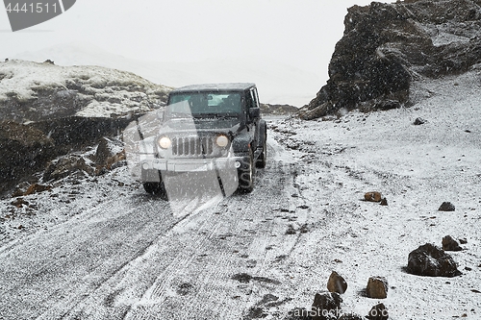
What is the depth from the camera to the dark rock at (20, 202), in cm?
671.3
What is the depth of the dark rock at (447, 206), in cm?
566.8
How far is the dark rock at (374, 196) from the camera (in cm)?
661.3
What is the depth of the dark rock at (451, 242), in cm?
417.6
